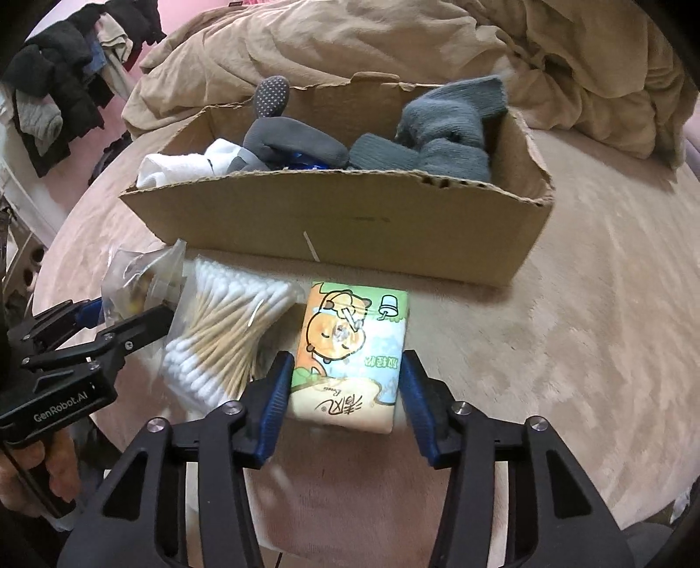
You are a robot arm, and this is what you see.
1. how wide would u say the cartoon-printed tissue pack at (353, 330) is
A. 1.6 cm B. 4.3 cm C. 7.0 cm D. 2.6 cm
B
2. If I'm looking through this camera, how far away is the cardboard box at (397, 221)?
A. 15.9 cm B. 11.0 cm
B
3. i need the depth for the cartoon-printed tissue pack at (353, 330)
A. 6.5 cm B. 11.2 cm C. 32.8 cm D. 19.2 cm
B
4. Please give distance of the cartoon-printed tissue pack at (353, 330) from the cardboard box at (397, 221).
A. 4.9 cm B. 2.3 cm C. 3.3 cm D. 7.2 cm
A
